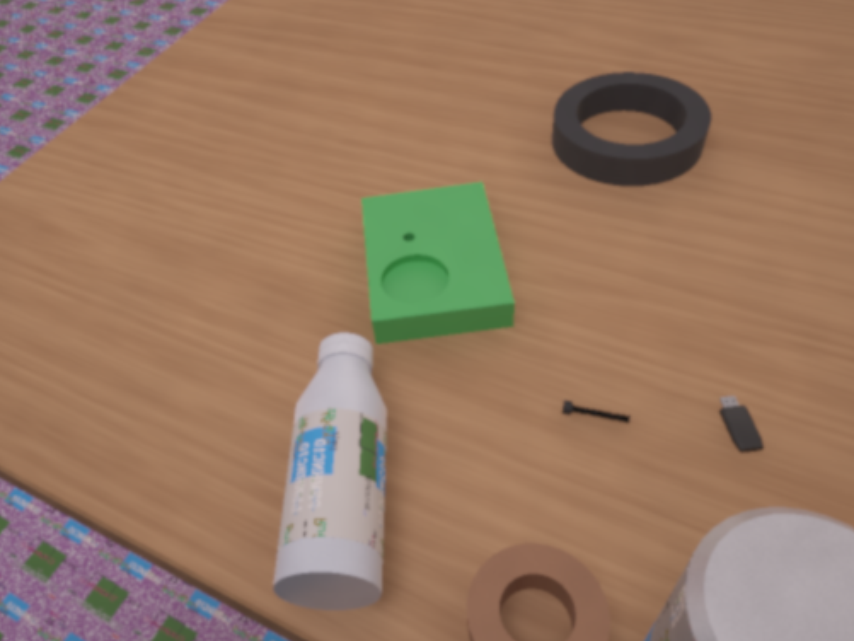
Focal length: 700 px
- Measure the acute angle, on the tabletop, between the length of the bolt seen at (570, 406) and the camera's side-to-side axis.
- around 15°
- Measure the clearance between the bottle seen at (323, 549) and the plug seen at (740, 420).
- around 17.4 cm
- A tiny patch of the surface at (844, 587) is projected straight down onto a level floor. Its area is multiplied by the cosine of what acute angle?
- around 0°
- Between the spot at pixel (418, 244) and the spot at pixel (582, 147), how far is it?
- around 14.3 cm
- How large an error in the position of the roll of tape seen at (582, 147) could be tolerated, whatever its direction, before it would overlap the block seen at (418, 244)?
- around 7.3 cm
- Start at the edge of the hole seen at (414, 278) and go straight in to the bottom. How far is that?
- around 0.6 cm
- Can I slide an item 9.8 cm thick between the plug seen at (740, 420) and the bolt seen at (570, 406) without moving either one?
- nope
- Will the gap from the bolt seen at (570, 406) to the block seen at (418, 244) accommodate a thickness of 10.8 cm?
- nope
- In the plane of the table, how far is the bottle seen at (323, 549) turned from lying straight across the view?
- around 89°
